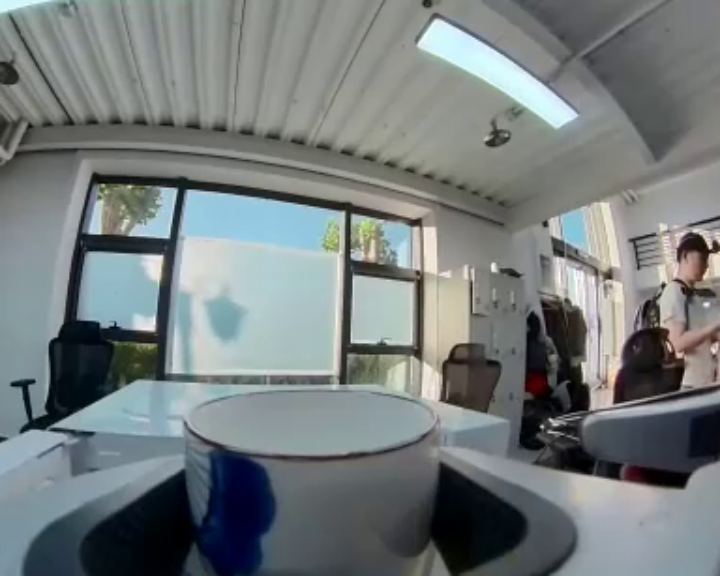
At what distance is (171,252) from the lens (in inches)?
85.26

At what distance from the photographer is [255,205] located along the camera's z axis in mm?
2622

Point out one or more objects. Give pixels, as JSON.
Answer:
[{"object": "cup", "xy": [308, 546]}]

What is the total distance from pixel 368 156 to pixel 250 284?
1.679 meters

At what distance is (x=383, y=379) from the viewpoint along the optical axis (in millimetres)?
2889

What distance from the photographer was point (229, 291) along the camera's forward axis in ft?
7.744

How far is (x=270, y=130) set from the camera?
89.46 inches

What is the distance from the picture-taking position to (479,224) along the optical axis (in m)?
3.436

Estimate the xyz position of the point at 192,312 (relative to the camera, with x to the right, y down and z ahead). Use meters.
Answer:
(-1.453, 0.192, 2.178)

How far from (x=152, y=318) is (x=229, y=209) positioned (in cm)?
125.4

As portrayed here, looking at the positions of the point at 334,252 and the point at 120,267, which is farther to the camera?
the point at 334,252

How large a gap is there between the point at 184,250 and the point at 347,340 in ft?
5.799

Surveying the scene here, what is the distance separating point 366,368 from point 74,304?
286.1 cm

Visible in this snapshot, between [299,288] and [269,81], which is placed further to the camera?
[299,288]

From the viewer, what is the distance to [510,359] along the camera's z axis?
2.712 metres

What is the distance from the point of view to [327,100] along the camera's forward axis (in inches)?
78.72

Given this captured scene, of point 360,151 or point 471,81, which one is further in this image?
point 360,151

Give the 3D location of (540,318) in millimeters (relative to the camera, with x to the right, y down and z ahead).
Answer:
(2211, 317, 3287)
